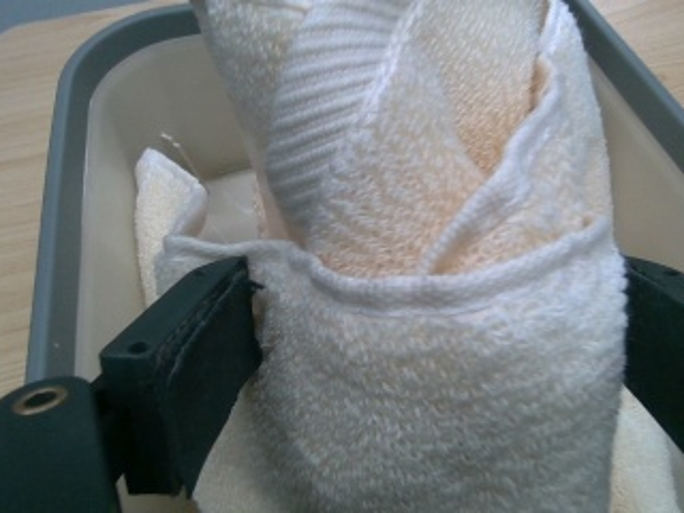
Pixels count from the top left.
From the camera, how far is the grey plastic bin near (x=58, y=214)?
139mm
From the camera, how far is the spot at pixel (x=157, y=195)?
177mm
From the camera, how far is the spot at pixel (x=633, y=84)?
151mm
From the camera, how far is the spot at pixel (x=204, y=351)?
76mm
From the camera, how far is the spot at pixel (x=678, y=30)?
286mm
